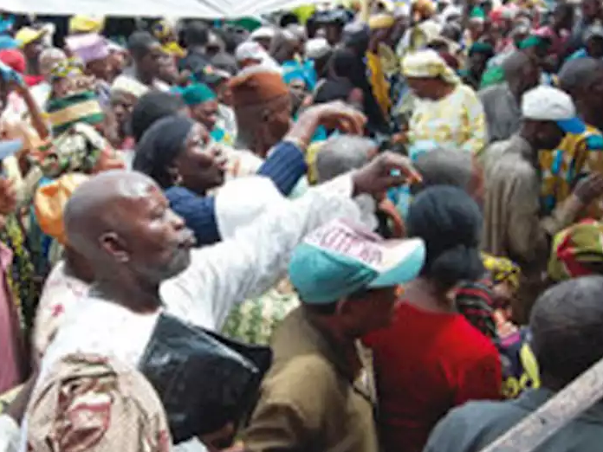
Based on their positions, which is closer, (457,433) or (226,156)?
(457,433)

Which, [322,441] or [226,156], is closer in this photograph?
[322,441]

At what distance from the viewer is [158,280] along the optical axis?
2.75 meters

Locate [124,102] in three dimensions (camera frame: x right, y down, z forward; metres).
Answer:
(-1.25, -0.87, 6.98)

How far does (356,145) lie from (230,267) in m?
1.52

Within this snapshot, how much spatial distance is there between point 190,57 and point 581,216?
579 cm

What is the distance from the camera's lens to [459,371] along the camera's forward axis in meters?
3.12

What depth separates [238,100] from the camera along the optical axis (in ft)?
17.5

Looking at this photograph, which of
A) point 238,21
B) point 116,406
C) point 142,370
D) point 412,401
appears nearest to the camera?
point 116,406

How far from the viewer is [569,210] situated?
5657 millimetres

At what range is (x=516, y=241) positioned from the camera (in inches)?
217

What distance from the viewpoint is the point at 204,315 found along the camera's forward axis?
3.07 meters

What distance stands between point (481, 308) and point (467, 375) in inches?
20.8

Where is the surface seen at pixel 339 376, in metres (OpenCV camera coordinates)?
(0.11, 0.42, 2.82)

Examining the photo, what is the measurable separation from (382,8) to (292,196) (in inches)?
394

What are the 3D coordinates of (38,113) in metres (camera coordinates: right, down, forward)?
(-1.72, -0.74, 6.45)

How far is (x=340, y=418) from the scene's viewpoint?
9.12 feet

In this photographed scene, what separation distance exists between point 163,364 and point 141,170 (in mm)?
2119

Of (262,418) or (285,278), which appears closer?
(262,418)

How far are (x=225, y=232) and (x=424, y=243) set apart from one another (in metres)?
0.74

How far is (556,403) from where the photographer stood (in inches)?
66.3

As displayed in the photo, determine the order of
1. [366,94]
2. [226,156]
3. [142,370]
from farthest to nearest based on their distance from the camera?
[366,94]
[226,156]
[142,370]

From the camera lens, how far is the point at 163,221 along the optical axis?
109 inches
